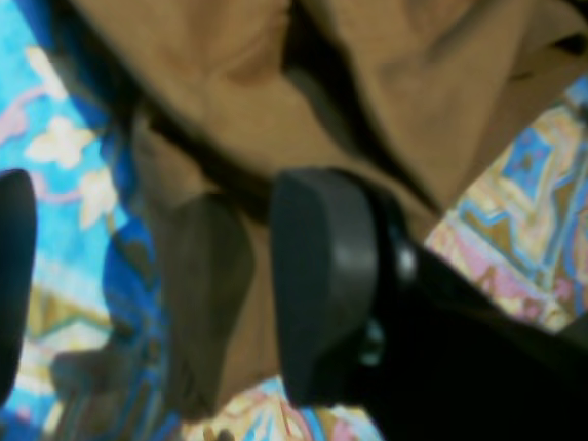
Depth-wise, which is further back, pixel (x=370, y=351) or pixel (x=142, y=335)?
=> Pixel (x=142, y=335).
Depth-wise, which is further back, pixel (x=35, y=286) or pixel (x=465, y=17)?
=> Pixel (x=465, y=17).
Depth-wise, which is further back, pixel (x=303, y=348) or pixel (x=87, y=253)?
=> Pixel (x=87, y=253).
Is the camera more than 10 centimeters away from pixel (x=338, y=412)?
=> Yes.
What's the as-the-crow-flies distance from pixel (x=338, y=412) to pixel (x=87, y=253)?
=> 11.7 centimeters.
